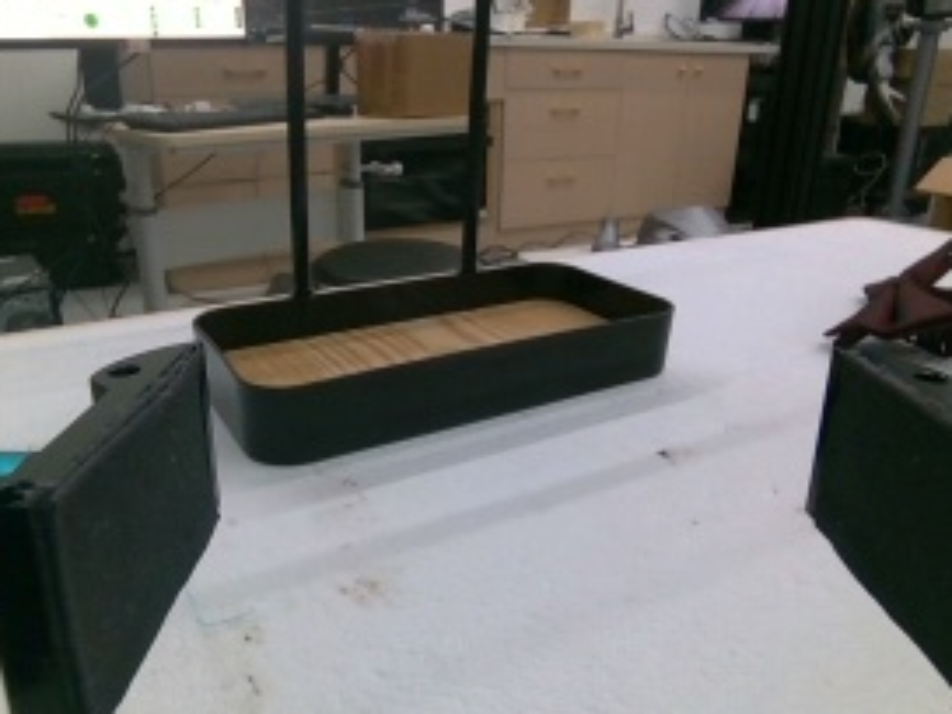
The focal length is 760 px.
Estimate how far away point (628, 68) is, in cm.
312.6
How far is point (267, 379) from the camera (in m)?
0.315
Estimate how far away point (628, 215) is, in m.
3.365
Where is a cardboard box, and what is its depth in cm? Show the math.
Pixel: (407, 61)
Endpoints: (414, 33), (414, 117)
Apparent size = 117 - 33 = 84 px
Physical size: about 17.3 cm
Distance = focal length * physical size / apparent size = 760 * 17.3 / 84 = 156.5 cm
